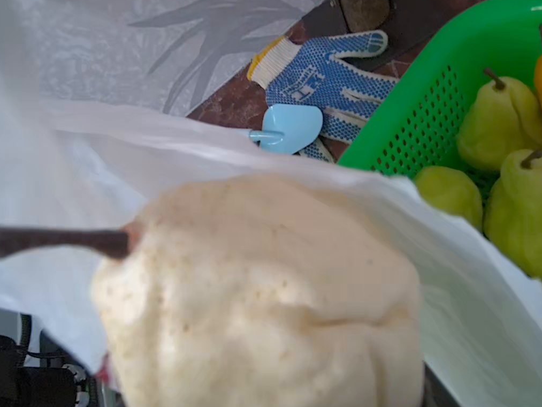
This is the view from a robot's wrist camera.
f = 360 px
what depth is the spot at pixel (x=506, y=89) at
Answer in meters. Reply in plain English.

From where the picture was taken, the spot at pixel (x=506, y=89) is about 0.232 m away.

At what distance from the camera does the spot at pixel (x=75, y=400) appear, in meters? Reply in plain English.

Seen from the camera, the spot at pixel (x=75, y=400) lies at a depth of 0.402 m.

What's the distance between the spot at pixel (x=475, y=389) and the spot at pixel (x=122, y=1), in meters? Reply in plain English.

The segment joining the spot at pixel (x=475, y=389) and the spot at pixel (x=122, y=1) has a length of 0.509 m.

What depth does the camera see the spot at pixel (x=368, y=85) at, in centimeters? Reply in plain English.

Looking through the camera, the spot at pixel (x=368, y=85) is about 37.8 cm away.

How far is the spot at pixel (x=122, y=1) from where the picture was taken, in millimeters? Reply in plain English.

The estimated depth of the spot at pixel (x=122, y=1) from the camera is 446 mm.

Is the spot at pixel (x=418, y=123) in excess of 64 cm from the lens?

Nope

